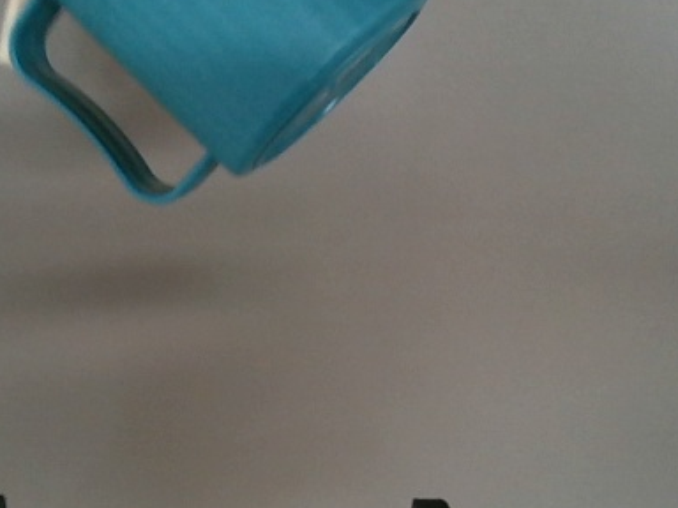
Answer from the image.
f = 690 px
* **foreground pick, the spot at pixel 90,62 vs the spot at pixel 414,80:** the spot at pixel 90,62
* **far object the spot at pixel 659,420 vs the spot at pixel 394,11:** the spot at pixel 659,420
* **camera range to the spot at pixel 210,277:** 0.47 m
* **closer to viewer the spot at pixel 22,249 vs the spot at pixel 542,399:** the spot at pixel 22,249
